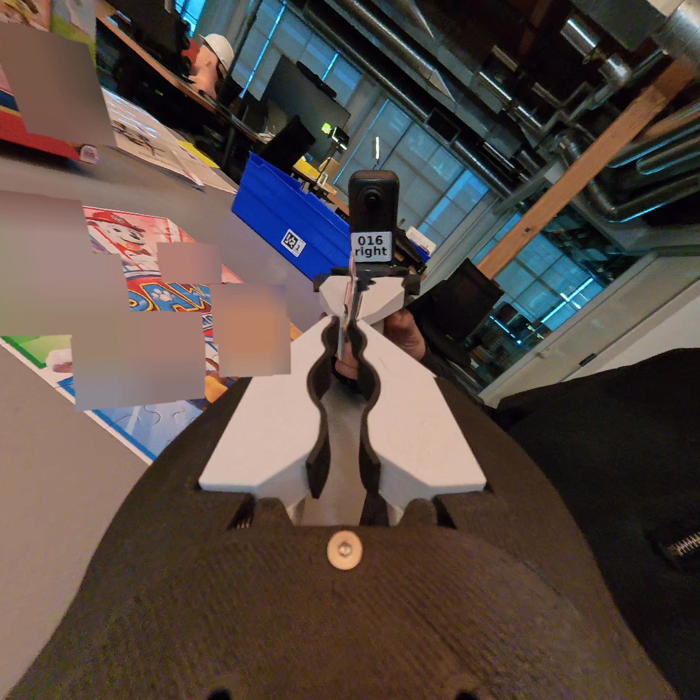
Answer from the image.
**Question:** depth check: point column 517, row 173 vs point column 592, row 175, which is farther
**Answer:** Point column 517, row 173 is the farther one.

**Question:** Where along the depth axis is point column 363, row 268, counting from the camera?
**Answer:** Roughly 273 mm from the viewpoint.

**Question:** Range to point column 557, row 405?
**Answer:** I'd estimate 330 mm.

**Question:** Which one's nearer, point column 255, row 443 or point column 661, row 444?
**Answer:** Closer: point column 255, row 443

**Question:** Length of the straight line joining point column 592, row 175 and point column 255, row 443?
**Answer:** My estimate is 3253 mm.

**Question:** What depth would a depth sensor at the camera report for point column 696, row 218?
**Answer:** 2797 mm, roughly.

